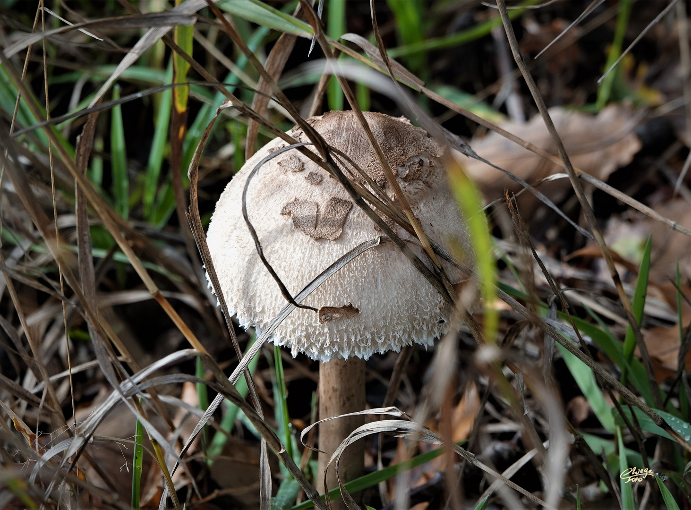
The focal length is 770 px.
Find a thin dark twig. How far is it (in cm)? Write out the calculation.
Position in the image: (208, 257)
Endpoints: (201, 135), (262, 417)
Size in the image = √((262 − 201)² + (417 − 135)²) = 289 px
Real size ≈ 10.9 cm
Depth = focal length × real size ÷ size in the image = 770 × 10.9 ÷ 289 = 29.0 cm
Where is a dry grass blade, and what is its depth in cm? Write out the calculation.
Position in the image: (310, 153)
Endpoints: (183, 4), (451, 301)
Size in the image = √((451 − 183)² + (301 − 4)²) = 400 px
Real size ≈ 14.1 cm
Depth = focal length × real size ÷ size in the image = 770 × 14.1 ÷ 400 = 27.1 cm
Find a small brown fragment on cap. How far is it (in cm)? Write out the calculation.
Position in the image: (325, 219)
Endpoints: (280, 213), (345, 219)
Size in the image = √((345 − 280)² + (219 − 213)²) = 65 px
Real size ≈ 2.5 cm
Depth = focal length × real size ÷ size in the image = 770 × 2.5 ÷ 65 = 29.6 cm
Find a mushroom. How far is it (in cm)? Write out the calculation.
Position in the image: (326, 235)
Endpoints: (331, 484), (340, 111)
Size in the image = √((340 − 331)² + (484 − 111)²) = 373 px
Real size ≈ 14.1 cm
Depth = focal length × real size ÷ size in the image = 770 × 14.1 ÷ 373 = 29.1 cm
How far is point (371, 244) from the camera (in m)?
0.28
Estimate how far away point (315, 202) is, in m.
0.29
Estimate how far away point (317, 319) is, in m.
0.28
